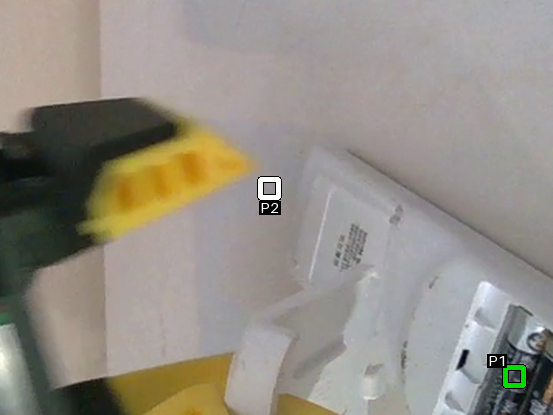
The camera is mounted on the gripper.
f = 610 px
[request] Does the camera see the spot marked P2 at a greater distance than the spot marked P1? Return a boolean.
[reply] True
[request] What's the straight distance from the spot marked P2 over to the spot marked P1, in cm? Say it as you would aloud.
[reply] Seventeen centimetres
